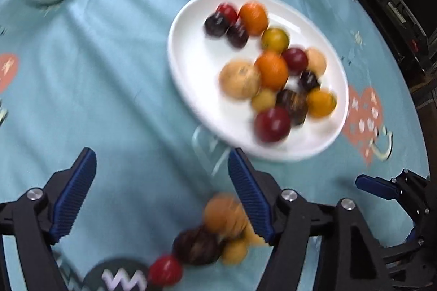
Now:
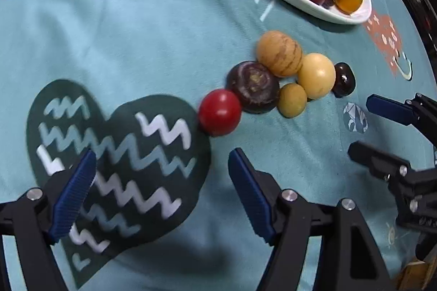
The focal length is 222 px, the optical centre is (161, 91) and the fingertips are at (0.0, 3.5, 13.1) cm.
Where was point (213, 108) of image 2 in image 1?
[161, 269]
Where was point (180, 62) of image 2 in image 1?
[134, 231]
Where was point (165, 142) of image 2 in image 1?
[125, 290]
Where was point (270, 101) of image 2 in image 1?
[212, 259]
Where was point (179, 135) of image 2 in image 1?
[136, 283]
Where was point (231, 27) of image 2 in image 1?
[182, 189]
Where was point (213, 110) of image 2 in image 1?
[161, 270]
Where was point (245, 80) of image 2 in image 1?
[187, 251]
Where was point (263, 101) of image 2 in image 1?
[205, 260]
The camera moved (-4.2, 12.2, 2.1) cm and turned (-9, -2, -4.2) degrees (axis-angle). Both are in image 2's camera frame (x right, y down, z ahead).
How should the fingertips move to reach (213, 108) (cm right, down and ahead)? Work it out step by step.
In image 1: (161, 269)
Lens distortion: too large to triangulate
Estimated depth ≈ 13.9 cm
Right of the camera = (x − centre x) × depth / focal length = (213 − 161) × 13.9 / 222 = 3.3 cm
Down from the camera = (y − centre y) × depth / focal length = (108 − 91) × 13.9 / 222 = 1.1 cm
Offset = (right, down, depth) − fingertips = (3.3, 1.1, 13.9) − (0.0, 3.5, 13.1) = (3.3, -2.4, 0.8) cm
Between the fingers? no
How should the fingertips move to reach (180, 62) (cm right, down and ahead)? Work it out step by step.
In image 1: (134, 231)
Lens distortion: too large to triangulate
Estimated depth ≈ 17.3 cm
Right of the camera = (x − centre x) × depth / focal length = (180 − 161) × 17.3 / 222 = 1.5 cm
Down from the camera = (y − centre y) × depth / focal length = (62 − 91) × 17.3 / 222 = -2.3 cm
Offset = (right, down, depth) − fingertips = (1.5, -2.3, 17.3) − (0.0, 3.5, 13.1) = (1.5, -5.8, 4.2) cm
Between the fingers? no
